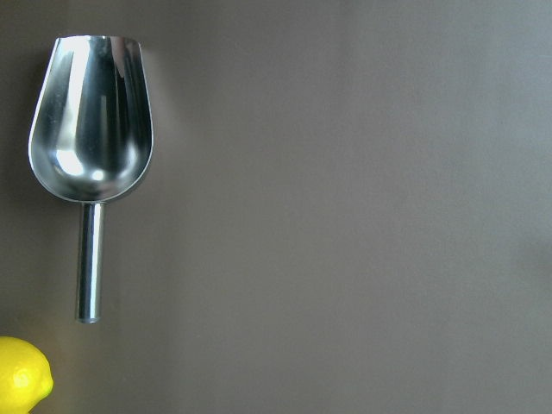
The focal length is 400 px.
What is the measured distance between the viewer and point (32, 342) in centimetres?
37.0

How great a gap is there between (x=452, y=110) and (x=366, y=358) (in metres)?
0.25

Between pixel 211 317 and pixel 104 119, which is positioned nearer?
pixel 104 119

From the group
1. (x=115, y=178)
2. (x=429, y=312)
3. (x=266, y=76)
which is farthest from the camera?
(x=429, y=312)

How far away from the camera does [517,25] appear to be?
0.36 metres

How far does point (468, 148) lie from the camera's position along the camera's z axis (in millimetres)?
368

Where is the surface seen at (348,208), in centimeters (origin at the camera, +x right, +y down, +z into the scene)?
(6.6, 0.2, 36.9)

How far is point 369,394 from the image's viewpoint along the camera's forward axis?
388 mm

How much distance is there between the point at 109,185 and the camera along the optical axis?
0.33 m

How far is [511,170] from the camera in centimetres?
37.2

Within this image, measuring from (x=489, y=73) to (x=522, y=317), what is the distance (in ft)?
0.77

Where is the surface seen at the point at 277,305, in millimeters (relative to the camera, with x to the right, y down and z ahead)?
(0, 94, 376)

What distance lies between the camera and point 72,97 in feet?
1.08

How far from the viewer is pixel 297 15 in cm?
35.1

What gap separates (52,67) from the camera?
321 mm

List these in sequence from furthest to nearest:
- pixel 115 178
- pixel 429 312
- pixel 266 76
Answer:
pixel 429 312
pixel 266 76
pixel 115 178

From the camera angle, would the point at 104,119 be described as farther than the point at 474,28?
No

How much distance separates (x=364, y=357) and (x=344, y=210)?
14.4cm

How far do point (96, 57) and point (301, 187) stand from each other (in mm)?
208

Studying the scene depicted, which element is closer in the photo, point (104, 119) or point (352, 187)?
point (104, 119)

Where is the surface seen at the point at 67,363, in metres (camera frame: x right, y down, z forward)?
(-0.196, 0.148, 0.373)

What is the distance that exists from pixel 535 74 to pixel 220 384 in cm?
41.2

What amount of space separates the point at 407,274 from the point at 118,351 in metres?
0.28
